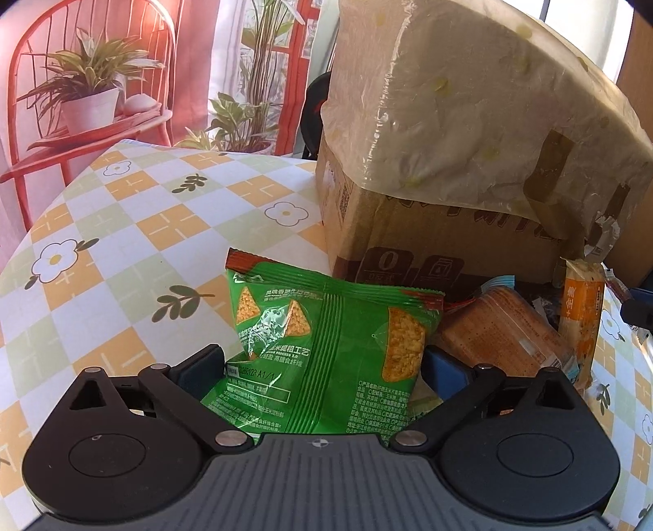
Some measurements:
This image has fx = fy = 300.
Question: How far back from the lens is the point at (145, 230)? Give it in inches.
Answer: Roughly 10 in.

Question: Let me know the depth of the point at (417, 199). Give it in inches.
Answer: About 7 in from the camera.

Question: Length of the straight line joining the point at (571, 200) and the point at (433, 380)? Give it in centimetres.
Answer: Just about 18 cm.

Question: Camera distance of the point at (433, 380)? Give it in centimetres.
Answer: It's 12 cm away.

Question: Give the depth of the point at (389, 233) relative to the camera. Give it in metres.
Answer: That's 0.19 m.

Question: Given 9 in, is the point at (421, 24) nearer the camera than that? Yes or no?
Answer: Yes.

